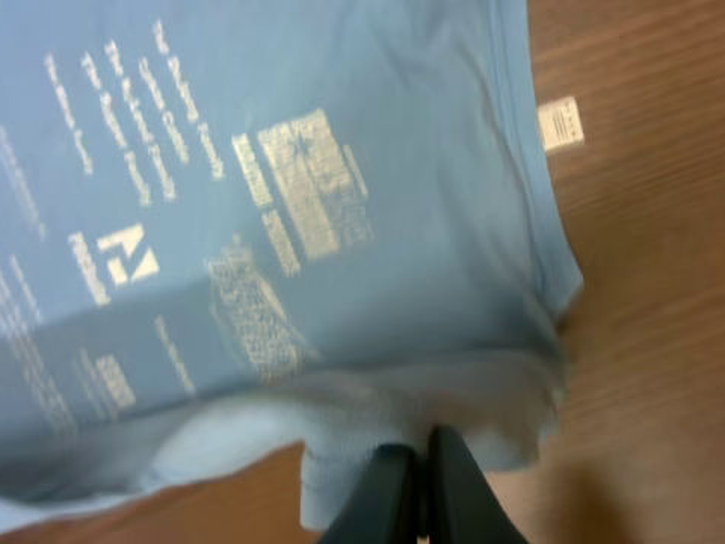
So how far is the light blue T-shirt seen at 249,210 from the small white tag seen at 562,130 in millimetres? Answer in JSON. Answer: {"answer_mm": 212}
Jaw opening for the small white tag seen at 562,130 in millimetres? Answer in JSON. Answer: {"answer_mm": 24}
